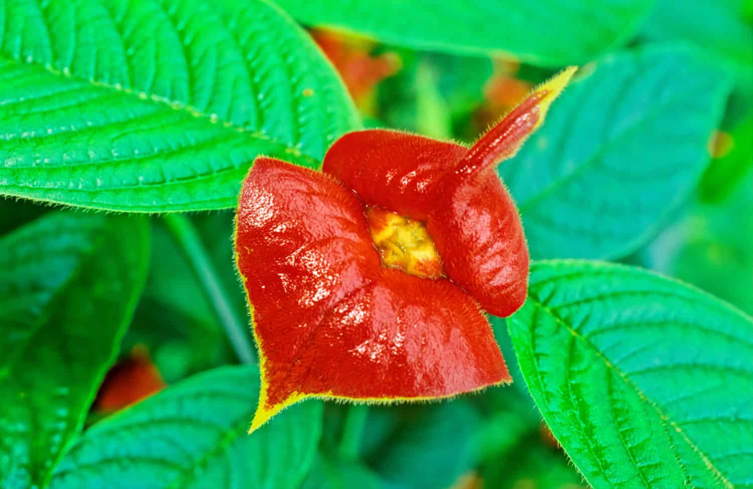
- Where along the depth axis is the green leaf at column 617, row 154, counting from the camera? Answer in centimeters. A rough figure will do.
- Approximately 17 cm.
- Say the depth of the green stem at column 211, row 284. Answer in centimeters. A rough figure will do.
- I'd say 17 cm.
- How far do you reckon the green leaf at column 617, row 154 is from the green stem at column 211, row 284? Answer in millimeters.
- Around 80 mm, point to point.
